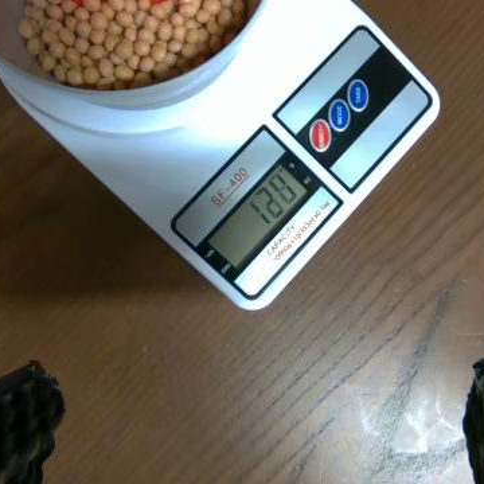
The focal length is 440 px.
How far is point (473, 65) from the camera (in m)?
0.245
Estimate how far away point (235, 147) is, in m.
0.211
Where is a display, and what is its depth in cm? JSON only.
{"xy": [280, 194], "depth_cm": 21.4}
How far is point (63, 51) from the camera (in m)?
0.174
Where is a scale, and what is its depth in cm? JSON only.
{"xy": [244, 167], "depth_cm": 21.2}
